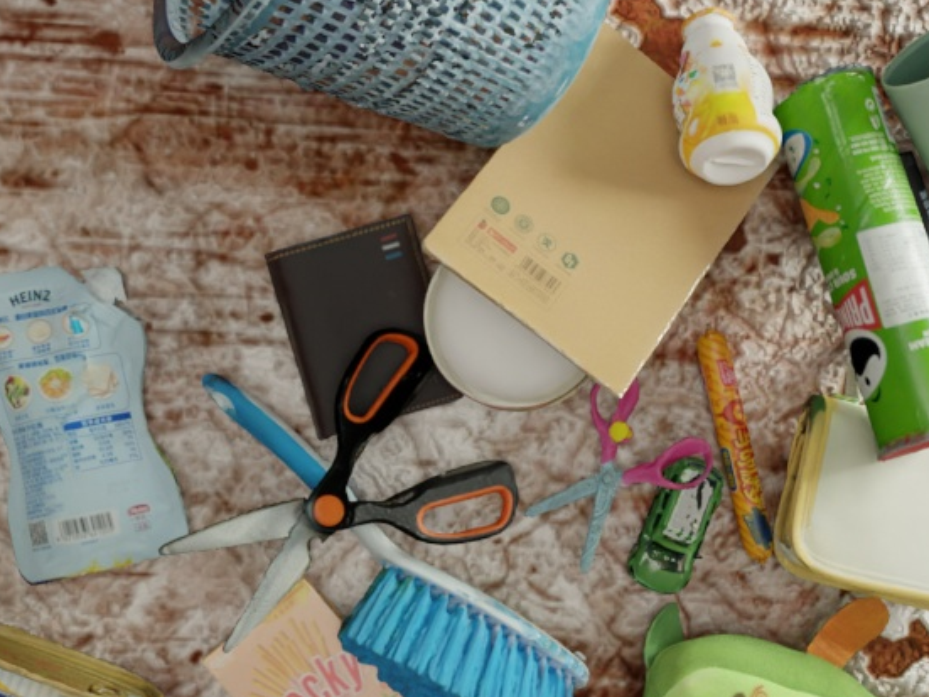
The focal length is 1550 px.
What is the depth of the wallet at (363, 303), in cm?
97.5
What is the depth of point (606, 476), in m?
0.977
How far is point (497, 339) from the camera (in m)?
0.931
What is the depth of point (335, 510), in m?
0.925
